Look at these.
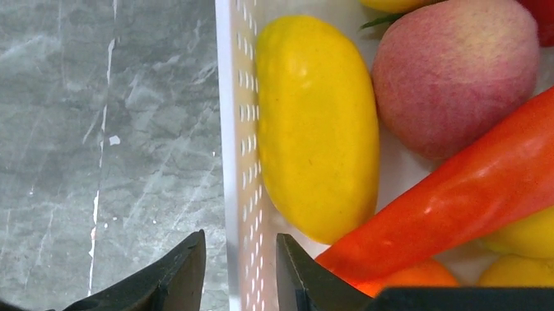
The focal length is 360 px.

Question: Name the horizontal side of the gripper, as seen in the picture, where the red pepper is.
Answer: Right

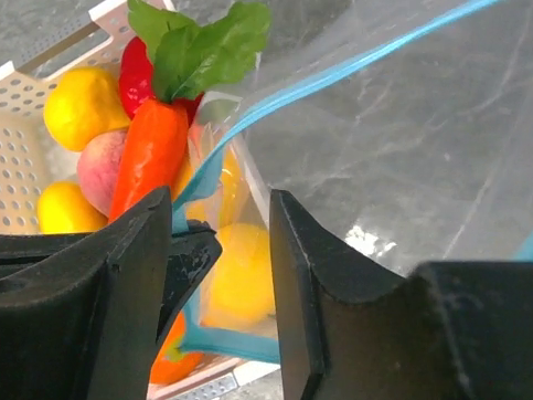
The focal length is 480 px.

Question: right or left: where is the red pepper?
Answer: Left

